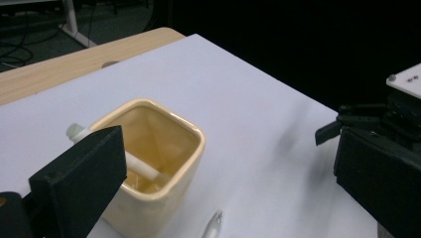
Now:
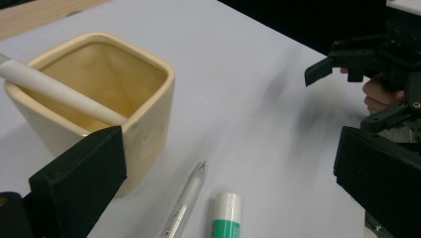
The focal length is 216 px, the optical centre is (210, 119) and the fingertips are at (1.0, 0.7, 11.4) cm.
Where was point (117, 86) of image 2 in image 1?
[150, 140]
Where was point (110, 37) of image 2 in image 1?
[153, 103]
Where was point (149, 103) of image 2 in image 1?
[186, 165]
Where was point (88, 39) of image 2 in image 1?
[135, 104]
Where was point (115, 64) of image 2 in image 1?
[152, 123]
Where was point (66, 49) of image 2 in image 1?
[118, 113]
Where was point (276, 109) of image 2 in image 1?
[287, 162]
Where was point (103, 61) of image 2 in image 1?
[142, 120]
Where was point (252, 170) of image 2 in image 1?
[265, 223]
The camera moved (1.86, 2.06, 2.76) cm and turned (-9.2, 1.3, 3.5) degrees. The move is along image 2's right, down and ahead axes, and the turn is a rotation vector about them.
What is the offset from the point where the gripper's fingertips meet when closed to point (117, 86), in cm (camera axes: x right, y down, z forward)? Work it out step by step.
Same point in image 1: (150, 140)
Lens distortion: small
Corrected for the turn = (150, 140) rotated by (9.2, -1.3, -3.5) degrees = (145, 109)
Parallax in x = 145 - 117 = 28 px
Pixels from centre = 145 - 210 = -65 px
Depth = (focal length * move right - pixels from centre * move ahead) / parallax = (216 * 1.86 - (-65) * 2.76) / 28 = (401.76 - (-179.4)) / 28 = 581.16 / 28 = 20.8 cm
Right of the camera = (x - centre x) * depth / focal length = (117 - 210) * 20.8 / 216 = -9.0 cm
Down from the camera = (y - centre y) * depth / focal length = (86 - 119) * 20.8 / 216 = -3.2 cm
Offset = (right, down, depth) - fingertips = (-9.0, -3.2, 20.8) - (1.0, 0.7, 11.4) = (-10.0, -3.9, 9.4) cm
Is that point where the fingertips would close? no
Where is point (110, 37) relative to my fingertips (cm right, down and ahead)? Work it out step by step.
Same point in image 1: (153, 103)
Lens distortion: small
Corrected for the turn = (153, 103) rotated by (9.2, -1.3, -3.5) degrees = (144, 71)
Parallax in x = 144 - 110 = 34 px
Pixels from centre = 144 - 210 = -66 px
Depth = (focal length * move right - pixels from centre * move ahead) / parallax = (216 * 1.86 - (-66) * 2.76) / 34 = (401.76 - (-182.16)) / 34 = 583.92 / 34 = 17.2 cm
Right of the camera = (x - centre x) * depth / focal length = (110 - 210) * 17.2 / 216 = -8.0 cm
Down from the camera = (y - centre y) * depth / focal length = (37 - 119) * 17.2 / 216 = -6.5 cm
Offset = (right, down, depth) - fingertips = (-8.0, -6.5, 17.2) - (1.0, 0.7, 11.4) = (-9.0, -7.2, 5.8) cm
Is that point where the fingertips would close? no
